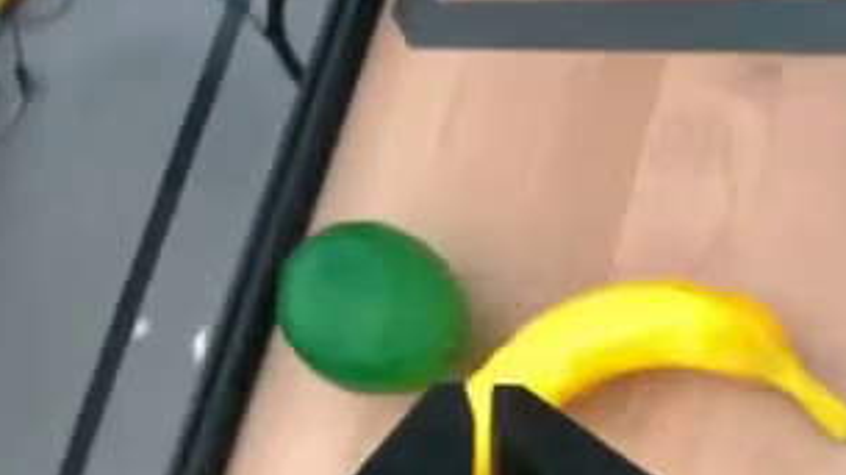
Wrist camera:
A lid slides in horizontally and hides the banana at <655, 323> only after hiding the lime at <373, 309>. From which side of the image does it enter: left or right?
Left
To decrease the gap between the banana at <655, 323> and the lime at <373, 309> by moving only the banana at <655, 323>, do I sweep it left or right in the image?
Left
